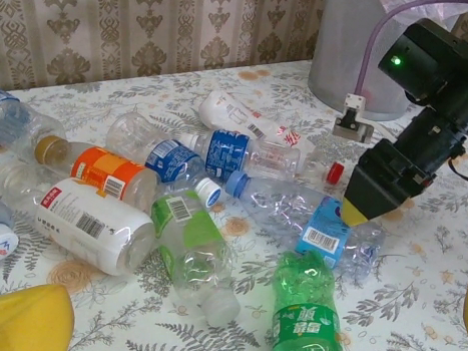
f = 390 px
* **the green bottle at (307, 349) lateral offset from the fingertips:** Right 3.7 cm.
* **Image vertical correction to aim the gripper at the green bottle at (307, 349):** Down.
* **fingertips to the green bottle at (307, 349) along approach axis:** 14.5 cm.
